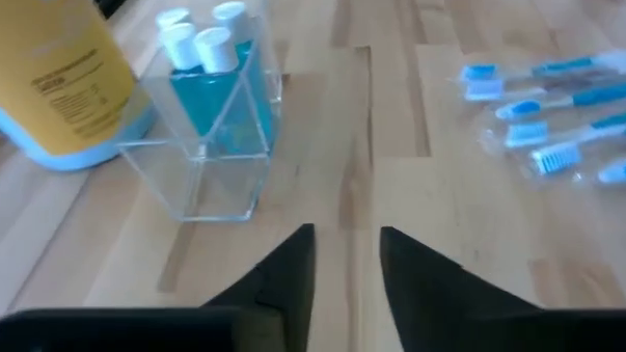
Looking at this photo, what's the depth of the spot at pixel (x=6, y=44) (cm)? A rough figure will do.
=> roughly 20 cm
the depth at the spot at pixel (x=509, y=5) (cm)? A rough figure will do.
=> roughly 37 cm
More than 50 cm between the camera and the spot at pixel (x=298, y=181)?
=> no
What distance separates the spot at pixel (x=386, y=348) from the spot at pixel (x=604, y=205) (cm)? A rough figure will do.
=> roughly 17 cm
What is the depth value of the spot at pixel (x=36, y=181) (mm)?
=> roughly 276 mm
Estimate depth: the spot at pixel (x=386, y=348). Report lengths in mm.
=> roughly 170 mm
